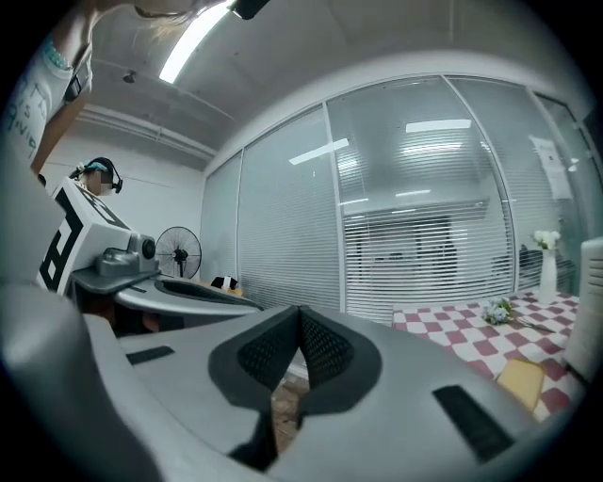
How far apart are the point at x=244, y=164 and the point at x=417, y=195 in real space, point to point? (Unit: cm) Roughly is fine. around 166 centimeters
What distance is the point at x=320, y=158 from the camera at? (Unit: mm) around 963 millimeters
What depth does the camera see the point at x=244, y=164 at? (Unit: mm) around 1464 millimeters
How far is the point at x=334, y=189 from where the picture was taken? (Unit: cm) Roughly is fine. around 89 centimeters
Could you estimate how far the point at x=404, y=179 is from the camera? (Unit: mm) around 668 millimeters
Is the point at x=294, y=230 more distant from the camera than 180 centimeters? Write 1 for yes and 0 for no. 0
